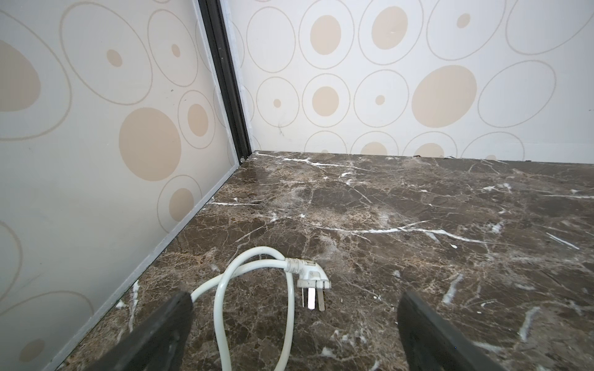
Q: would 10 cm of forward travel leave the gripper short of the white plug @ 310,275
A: No.
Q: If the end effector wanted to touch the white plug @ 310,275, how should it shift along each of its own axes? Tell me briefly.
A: Move 1.5 cm right, 7.3 cm down and 7.8 cm forward.
